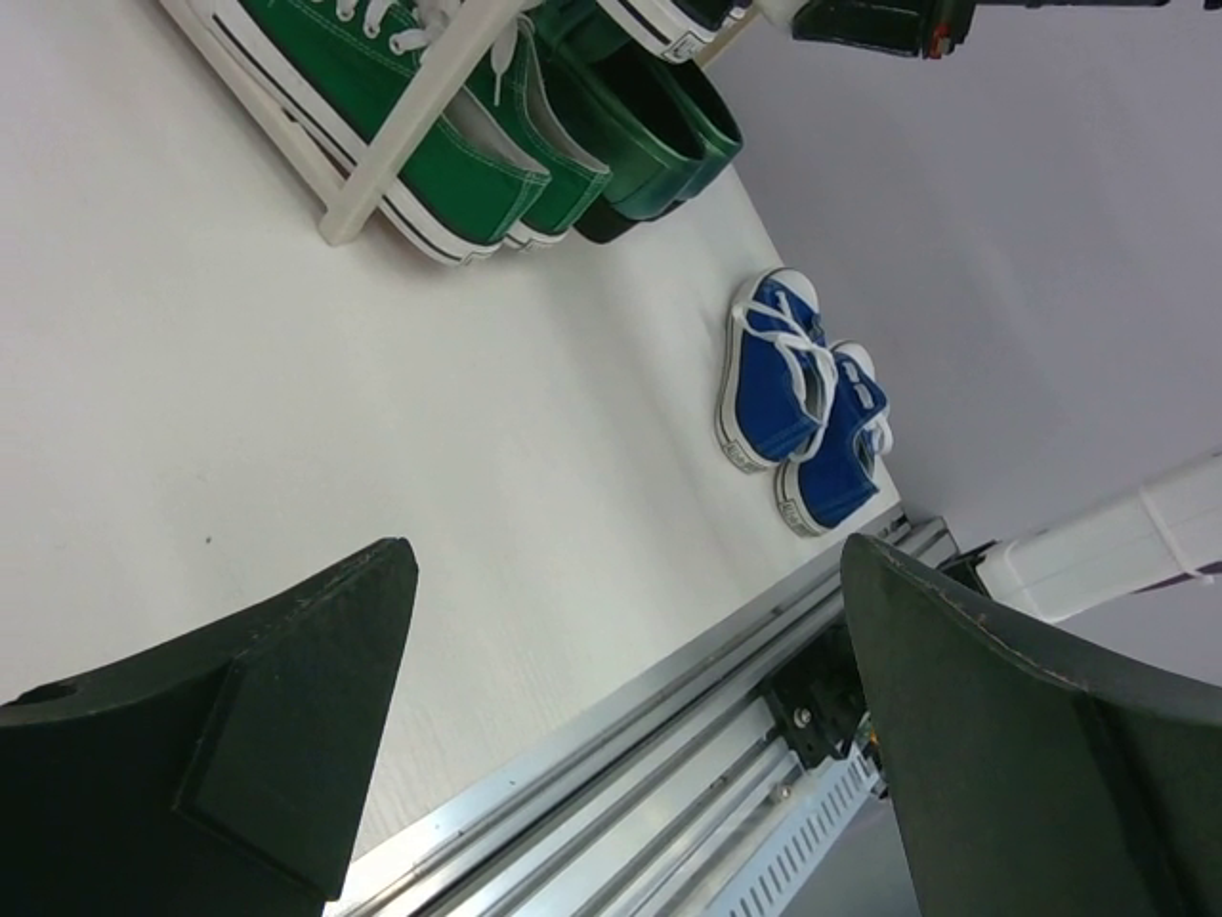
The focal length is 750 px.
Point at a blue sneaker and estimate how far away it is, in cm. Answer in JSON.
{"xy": [778, 381], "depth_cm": 59.1}
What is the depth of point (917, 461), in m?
0.830
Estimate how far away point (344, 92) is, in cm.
39.2
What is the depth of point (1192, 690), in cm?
7.3
